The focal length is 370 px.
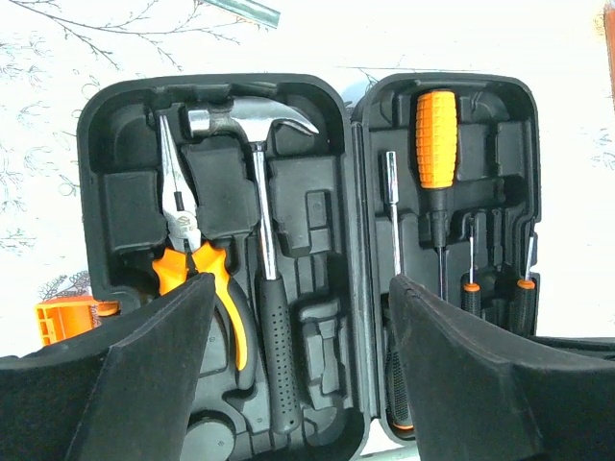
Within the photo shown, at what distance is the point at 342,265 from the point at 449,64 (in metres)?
0.170

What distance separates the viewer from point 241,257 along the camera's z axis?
0.739 ft

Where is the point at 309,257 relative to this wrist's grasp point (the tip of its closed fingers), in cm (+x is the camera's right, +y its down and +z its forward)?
(0.4, -0.4, 9.6)

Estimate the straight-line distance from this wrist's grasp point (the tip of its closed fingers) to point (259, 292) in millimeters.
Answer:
83

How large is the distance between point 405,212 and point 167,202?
5.87 inches

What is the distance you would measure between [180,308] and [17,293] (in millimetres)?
148

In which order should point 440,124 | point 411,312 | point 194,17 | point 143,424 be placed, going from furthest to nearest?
point 440,124
point 194,17
point 411,312
point 143,424

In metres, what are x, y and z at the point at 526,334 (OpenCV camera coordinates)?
(0.170, 0.078, 0.292)

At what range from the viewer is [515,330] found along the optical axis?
0.295 meters

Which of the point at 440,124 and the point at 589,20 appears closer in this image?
the point at 440,124

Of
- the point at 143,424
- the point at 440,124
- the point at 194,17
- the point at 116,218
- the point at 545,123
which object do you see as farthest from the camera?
the point at 545,123

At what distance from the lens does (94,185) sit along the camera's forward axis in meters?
0.176

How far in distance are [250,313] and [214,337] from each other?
0.024 m

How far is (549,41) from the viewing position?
301 mm

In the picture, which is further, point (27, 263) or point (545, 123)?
point (545, 123)

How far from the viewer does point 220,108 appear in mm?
199

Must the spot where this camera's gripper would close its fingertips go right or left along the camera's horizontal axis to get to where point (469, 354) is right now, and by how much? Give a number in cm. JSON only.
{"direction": "right", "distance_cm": 3.8}

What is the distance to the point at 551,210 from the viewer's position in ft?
1.067

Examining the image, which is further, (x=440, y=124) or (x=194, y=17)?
(x=440, y=124)

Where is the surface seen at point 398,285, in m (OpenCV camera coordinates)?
(0.033, 0.019, 0.139)

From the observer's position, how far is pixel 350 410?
25.7cm

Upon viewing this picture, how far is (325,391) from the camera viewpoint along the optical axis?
249 mm

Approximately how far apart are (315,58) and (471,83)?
10.4cm

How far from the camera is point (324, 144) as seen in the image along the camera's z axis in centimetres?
23.1

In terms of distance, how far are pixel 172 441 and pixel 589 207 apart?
390 millimetres

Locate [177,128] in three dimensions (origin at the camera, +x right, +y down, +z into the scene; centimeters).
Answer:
(-7.1, -5.7, 19.9)

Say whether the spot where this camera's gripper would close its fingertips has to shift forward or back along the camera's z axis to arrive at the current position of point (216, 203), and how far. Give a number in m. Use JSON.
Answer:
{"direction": "forward", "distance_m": 0.054}
